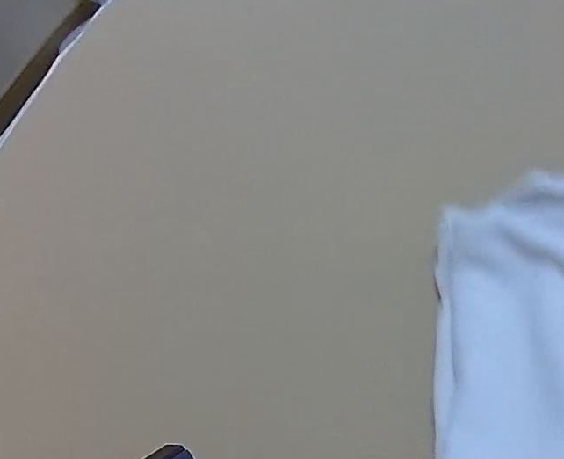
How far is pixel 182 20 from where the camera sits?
31.63 inches

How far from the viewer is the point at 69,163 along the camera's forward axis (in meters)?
0.622

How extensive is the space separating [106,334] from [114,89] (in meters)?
0.359

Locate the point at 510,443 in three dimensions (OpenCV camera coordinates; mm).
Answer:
(106, 100, 282)

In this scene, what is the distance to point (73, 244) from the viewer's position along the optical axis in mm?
523

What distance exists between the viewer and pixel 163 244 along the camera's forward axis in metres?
0.494

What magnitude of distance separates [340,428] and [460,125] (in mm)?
278

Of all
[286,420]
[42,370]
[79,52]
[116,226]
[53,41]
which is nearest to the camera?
[286,420]

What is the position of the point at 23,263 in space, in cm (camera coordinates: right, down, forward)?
(-22.1, 2.4, 52.5)

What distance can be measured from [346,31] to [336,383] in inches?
16.94

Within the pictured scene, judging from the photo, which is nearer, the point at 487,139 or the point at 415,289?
the point at 415,289

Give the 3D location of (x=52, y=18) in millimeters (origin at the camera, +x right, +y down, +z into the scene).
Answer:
(-789, -704, 2030)

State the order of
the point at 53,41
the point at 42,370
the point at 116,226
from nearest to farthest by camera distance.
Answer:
the point at 42,370 < the point at 116,226 < the point at 53,41

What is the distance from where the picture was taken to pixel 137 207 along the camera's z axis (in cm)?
53.6

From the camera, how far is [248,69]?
2.158 feet

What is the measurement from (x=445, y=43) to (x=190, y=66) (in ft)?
0.898

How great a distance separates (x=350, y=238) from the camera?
0.447 meters

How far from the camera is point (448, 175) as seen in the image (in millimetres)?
470

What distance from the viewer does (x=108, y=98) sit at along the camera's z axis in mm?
697

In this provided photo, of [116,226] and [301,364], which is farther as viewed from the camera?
[116,226]

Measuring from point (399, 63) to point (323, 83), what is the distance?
0.241 feet

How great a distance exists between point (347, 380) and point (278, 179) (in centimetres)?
19.8

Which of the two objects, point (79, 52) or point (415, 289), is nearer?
point (415, 289)
